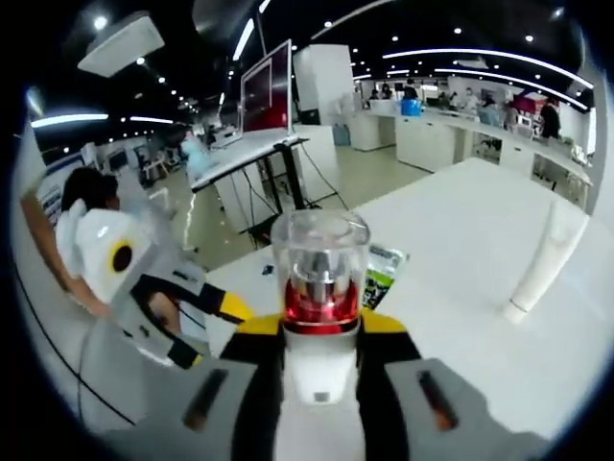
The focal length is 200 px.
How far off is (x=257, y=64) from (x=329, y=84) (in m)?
4.291

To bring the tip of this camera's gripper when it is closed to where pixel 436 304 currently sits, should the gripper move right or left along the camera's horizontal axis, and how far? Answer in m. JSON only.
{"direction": "right", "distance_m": 0.153}

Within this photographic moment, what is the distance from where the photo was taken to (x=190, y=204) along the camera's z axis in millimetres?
2874

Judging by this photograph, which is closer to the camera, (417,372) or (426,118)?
(417,372)

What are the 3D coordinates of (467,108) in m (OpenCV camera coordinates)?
(3.724, -2.966, 3.412)

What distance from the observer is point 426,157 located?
8.015 feet

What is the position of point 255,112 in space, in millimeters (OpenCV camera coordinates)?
(-194, -338, 516)

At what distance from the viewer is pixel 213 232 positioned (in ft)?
6.591

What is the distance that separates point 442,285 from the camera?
0.257m

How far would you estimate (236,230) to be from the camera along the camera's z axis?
73.86 inches

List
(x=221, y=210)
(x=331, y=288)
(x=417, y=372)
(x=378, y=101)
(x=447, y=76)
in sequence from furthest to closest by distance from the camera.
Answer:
(x=447, y=76) > (x=378, y=101) > (x=221, y=210) > (x=331, y=288) > (x=417, y=372)

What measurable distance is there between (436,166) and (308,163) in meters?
1.790

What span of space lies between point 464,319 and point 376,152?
369.8 cm

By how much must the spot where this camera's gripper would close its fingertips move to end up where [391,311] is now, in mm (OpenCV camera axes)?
(86, 62, 117)

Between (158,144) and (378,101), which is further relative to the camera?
(158,144)

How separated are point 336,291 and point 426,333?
0.213 meters

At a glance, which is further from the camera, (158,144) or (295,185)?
(158,144)

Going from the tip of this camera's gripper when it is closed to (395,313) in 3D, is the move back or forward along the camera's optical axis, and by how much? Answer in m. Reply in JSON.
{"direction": "forward", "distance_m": 0.112}

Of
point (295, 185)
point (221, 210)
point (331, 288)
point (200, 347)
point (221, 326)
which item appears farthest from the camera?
point (221, 210)

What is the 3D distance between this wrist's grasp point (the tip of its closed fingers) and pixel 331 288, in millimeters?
62

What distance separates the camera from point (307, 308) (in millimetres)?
78

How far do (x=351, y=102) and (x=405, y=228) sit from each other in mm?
3870

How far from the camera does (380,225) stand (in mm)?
410

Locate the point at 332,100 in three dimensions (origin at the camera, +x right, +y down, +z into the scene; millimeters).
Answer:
(275, -2846, 3959)

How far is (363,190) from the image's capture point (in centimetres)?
224.3

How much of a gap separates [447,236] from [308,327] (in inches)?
14.49

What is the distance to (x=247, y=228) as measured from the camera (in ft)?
6.246
